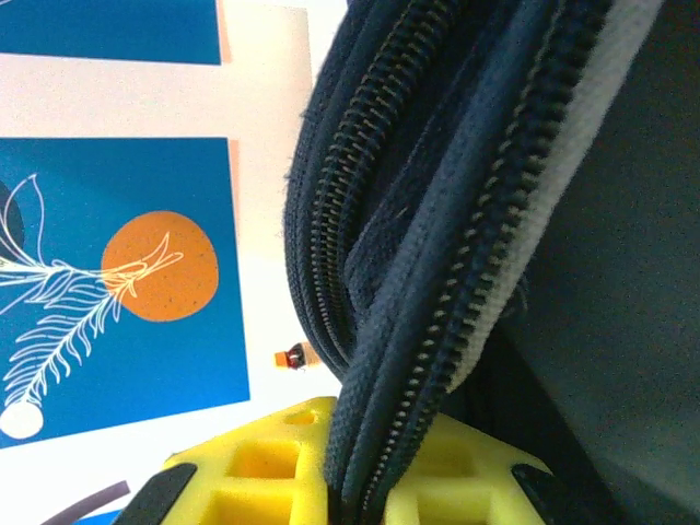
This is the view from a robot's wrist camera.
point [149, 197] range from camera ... 24.2 inches
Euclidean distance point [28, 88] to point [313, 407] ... 26.8 inches
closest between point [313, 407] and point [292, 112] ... point [313, 407]
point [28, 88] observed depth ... 22.1 inches
